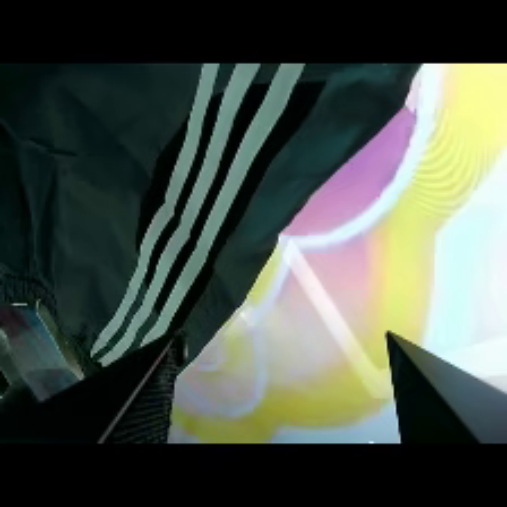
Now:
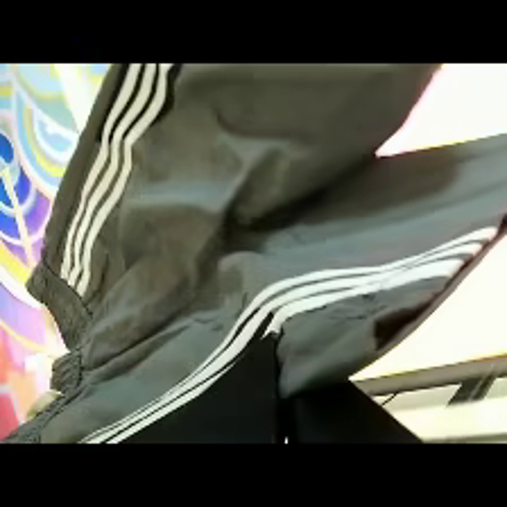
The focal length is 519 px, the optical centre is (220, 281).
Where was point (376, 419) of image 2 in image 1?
on the gripper
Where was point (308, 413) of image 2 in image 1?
on the gripper
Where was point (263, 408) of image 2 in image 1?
on the gripper
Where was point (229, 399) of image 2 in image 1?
on the gripper
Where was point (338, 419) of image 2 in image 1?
on the gripper
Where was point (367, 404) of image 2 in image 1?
on the gripper
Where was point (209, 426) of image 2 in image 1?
on the gripper
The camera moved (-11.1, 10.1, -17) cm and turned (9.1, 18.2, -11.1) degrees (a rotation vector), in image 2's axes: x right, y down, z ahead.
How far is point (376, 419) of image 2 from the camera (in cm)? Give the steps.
In image 1: it moves with the camera, so can't triangulate
Depth by eye ~ 10.8 cm
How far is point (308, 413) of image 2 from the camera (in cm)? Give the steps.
In image 1: it moves with the camera, so can't triangulate
Depth by eye ~ 11.6 cm
